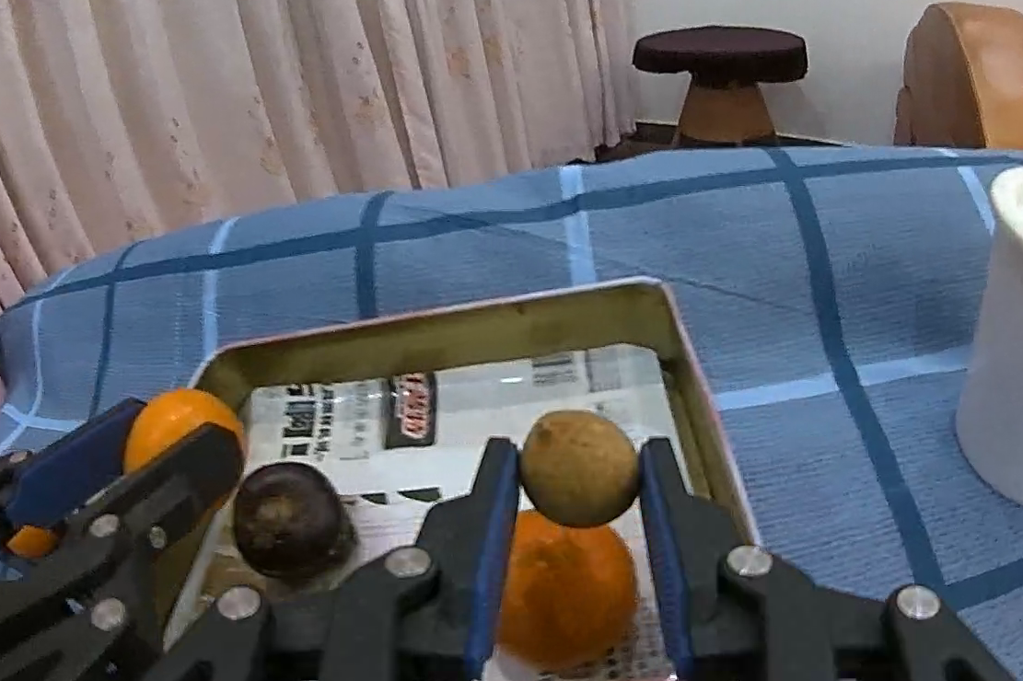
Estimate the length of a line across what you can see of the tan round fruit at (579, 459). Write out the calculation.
Physical size ≈ 2.5 cm
Edge pixels: (579, 410), (579, 527)
Apparent size = 527 − 410 = 117 px
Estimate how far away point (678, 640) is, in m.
0.067
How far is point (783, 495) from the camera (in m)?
0.179
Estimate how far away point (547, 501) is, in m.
0.112
